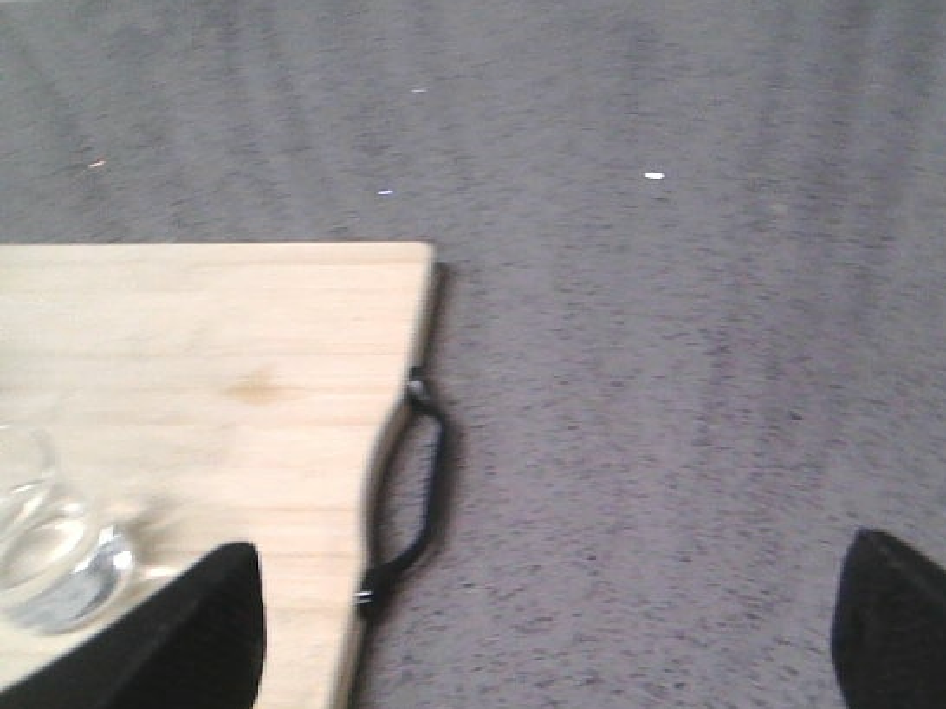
Question: Is the gap between the fingertips and the black handle at (383, 576) smaller than 0.3 metres?
Answer: Yes.

